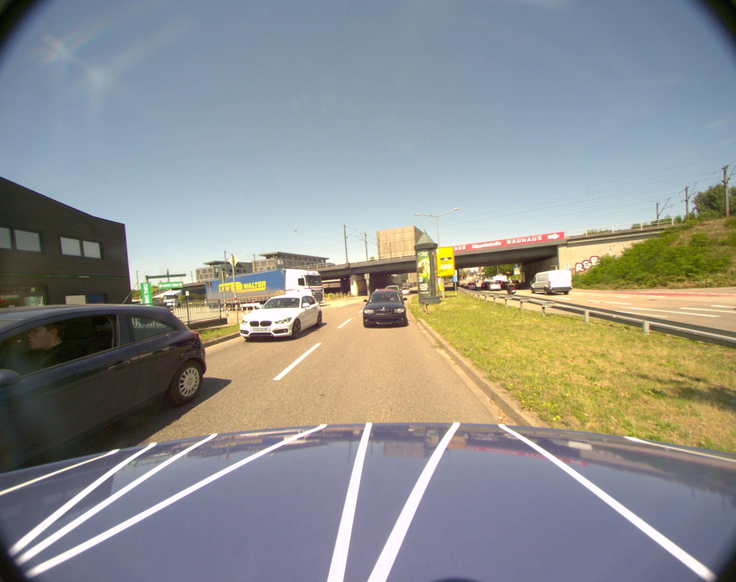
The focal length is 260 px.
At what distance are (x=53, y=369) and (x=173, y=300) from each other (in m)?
68.8

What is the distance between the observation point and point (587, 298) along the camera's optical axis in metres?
21.8

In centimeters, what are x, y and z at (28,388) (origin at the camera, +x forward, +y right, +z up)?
(239, -315, -87)

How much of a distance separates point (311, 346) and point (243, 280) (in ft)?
81.5

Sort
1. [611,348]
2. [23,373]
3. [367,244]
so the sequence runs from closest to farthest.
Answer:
[23,373] < [611,348] < [367,244]

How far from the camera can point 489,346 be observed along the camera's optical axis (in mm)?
6149

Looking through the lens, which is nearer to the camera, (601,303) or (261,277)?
(601,303)

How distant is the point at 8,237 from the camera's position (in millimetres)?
12622

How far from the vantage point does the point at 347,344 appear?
784 centimetres

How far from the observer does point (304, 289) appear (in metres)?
24.9

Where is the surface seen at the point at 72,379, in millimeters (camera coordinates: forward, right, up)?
(2389, -2748, -788)

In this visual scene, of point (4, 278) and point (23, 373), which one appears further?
point (4, 278)

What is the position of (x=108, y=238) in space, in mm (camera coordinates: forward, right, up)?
(17573, -17710, 3741)

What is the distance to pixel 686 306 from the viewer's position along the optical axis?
1379 centimetres

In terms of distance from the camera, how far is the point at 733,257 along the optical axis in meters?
23.3

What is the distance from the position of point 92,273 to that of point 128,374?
20.2 meters

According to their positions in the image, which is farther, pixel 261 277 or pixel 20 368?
pixel 261 277

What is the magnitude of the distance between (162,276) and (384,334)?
51.8 ft

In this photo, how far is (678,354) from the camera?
5.06m

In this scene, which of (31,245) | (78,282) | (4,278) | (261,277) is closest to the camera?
(4,278)

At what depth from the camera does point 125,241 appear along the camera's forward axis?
1879 cm

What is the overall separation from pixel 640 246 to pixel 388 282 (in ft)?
173

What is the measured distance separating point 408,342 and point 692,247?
35.7m
